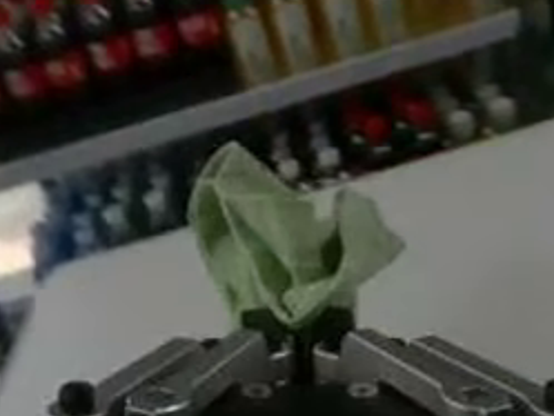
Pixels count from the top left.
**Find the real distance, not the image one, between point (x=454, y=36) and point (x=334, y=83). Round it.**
19 centimetres

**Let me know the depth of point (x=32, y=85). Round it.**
110 centimetres

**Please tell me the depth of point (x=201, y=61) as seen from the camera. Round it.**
112 centimetres

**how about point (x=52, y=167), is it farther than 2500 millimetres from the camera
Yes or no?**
no

